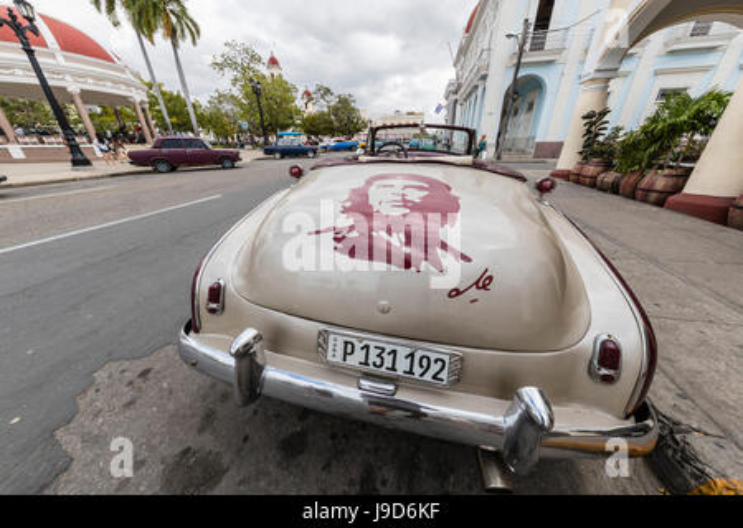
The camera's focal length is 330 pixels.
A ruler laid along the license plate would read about 535 millimeters.
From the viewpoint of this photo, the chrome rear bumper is 1170 millimeters away.
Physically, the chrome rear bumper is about 1668 millimeters in length.
